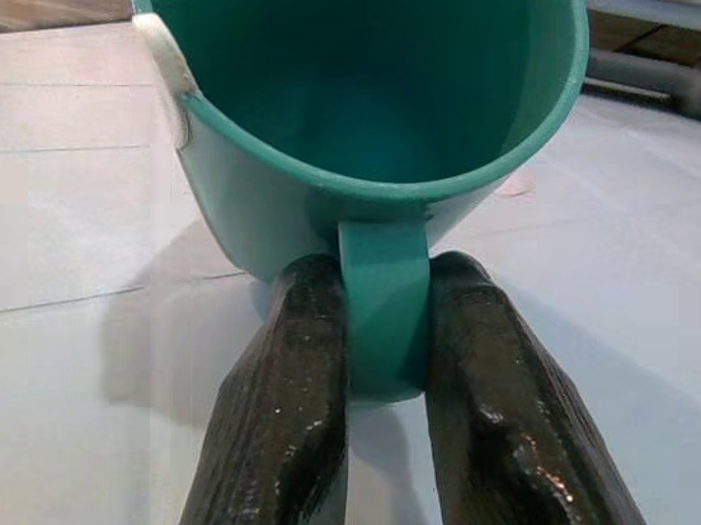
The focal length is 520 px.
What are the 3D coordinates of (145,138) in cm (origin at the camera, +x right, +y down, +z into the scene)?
(-10.1, -6.1, 25.2)

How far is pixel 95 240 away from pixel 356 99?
0.10 meters

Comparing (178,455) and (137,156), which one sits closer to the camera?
(178,455)

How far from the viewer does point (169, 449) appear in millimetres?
110

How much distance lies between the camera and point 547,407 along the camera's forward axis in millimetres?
61

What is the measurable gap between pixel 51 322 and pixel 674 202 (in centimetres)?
29.2

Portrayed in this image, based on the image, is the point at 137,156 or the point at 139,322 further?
the point at 137,156

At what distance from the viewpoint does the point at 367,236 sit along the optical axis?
83 mm

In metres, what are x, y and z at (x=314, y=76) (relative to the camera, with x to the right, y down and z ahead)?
(-0.011, -0.055, 0.150)

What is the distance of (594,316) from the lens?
17.4 centimetres

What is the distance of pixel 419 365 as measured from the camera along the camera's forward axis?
0.277 feet

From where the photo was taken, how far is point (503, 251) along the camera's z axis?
201mm

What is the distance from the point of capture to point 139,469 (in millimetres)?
106

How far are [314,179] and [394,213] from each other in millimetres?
14

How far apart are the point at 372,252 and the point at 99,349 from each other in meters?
0.09

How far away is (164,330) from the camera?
14.1 cm

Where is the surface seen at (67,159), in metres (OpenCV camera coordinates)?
(-0.123, -0.045, 0.222)

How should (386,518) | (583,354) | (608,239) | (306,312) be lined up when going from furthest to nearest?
1. (608,239)
2. (583,354)
3. (386,518)
4. (306,312)

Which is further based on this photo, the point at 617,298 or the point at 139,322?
the point at 617,298

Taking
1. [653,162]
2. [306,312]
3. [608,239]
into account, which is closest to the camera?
[306,312]

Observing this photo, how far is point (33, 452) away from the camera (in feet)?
0.35

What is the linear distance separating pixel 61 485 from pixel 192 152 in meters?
0.07
